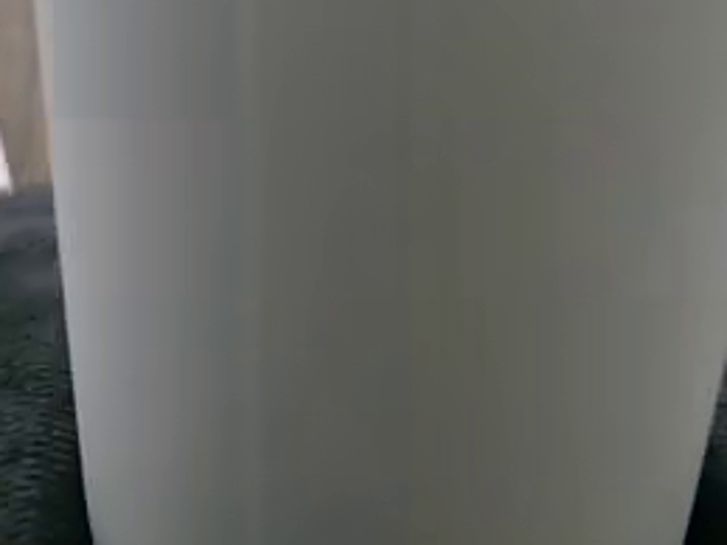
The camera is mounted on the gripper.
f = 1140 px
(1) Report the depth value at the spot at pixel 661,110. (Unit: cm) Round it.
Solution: 6 cm
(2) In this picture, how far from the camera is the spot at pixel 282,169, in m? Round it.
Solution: 0.06 m
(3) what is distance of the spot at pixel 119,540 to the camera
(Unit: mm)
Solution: 60 mm
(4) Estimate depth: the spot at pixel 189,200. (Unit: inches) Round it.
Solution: 2 in
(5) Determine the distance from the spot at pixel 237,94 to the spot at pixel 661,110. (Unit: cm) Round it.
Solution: 2 cm
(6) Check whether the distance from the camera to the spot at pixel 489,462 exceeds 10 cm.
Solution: No
